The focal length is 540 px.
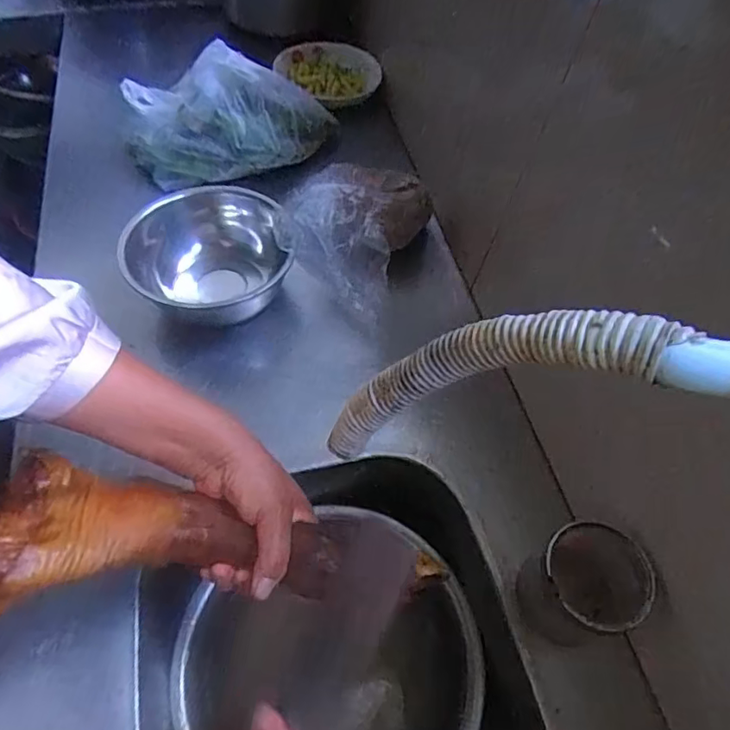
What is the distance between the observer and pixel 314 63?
2.889ft

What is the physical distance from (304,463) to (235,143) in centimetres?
43.6

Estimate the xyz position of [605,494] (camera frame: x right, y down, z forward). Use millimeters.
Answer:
(245, 132, 555)

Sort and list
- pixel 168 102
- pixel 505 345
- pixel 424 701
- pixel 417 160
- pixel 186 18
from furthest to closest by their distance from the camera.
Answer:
pixel 186 18 > pixel 417 160 > pixel 168 102 > pixel 424 701 > pixel 505 345

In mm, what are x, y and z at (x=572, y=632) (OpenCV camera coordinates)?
(186, 239, 487)

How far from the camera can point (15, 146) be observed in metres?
1.204

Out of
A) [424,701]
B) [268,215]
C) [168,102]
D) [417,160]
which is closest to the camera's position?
[424,701]

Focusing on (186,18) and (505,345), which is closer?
(505,345)

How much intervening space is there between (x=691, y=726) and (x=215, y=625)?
430mm

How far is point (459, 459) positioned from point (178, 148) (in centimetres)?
53.9

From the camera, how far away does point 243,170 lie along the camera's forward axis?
0.725 m

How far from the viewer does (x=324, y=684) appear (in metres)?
0.539

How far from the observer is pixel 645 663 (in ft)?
1.514

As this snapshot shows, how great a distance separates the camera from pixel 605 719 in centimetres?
45.9

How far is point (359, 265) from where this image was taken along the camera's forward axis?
1.929 feet

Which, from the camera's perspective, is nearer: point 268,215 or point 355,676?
point 355,676

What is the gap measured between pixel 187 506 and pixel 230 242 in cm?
35.5

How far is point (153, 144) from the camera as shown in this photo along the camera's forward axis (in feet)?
2.384

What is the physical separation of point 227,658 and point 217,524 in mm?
225

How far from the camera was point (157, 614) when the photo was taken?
52.0 centimetres

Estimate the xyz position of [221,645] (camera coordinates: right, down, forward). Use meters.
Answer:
(-0.145, 0.283, 0.549)

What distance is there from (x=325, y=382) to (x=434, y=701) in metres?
0.335

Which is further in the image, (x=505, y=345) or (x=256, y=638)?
(x=256, y=638)
